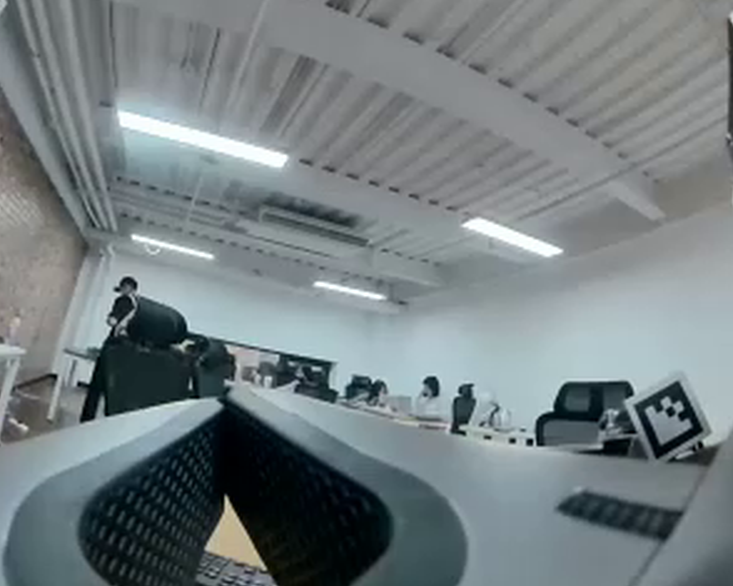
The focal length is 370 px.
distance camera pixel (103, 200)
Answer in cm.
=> roughly 321.4 centimetres
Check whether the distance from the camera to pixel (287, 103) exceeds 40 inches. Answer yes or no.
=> yes
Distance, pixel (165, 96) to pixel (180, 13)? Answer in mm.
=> roughly 1084 millimetres
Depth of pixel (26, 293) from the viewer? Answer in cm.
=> roughly 266.3 centimetres
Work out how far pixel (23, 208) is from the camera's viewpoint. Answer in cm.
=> roughly 213.3 centimetres
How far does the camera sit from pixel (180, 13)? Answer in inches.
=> roughly 54.6 inches
